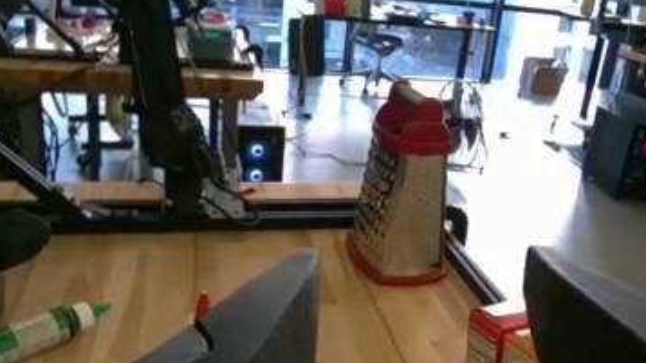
**The surface at [598, 116] or the surface at [47, 268]: which one is farther away from the camera?**
the surface at [598, 116]

**How do the surface at [522, 170] and the surface at [64, 233] compare, which is closer to the camera?**
the surface at [64, 233]

**Which is closest to the camera between the surface at [464, 311] and the surface at [621, 306]?**
the surface at [621, 306]

**Looking at this photo, what's the depth of the surface at [630, 127]?**
3.26 m

